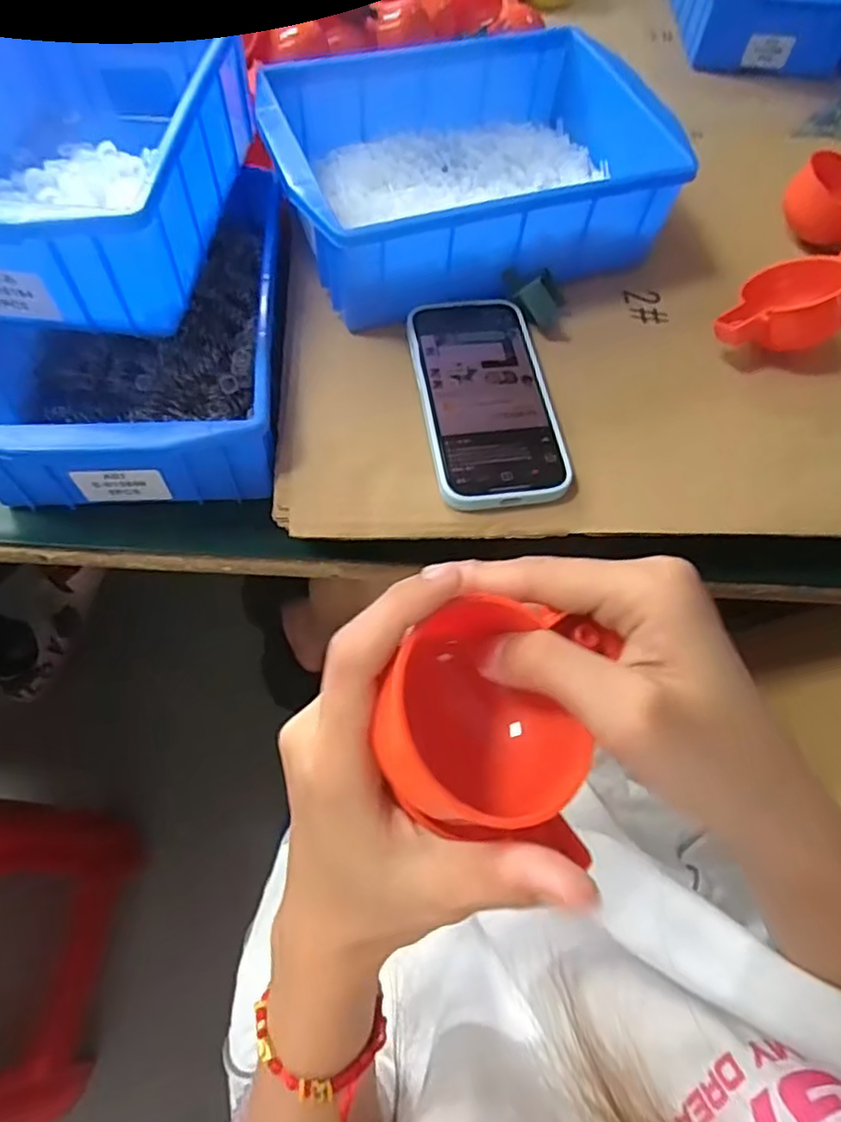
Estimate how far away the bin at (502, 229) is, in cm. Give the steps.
Edges: (290, 204), (672, 112)
True size parallel to the image plane ≈ 26.9 cm
Apparent size = √((672 − 290)² + (204 − 112)²) = 393 px
Focal length ≈ 640 px
Distance from the camera = focal length × true size ÷ apparent size = 640 × 26.9 ÷ 393 = 43.8 cm
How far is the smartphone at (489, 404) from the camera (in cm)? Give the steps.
Edges: (467, 301), (512, 508)
True size parallel to the image plane ≈ 12.7 cm
Apparent size = √((512 − 467)² + (508 − 301)²) = 212 px
Distance from the camera = focal length × true size ÷ apparent size = 640 × 12.7 ÷ 212 = 38.3 cm
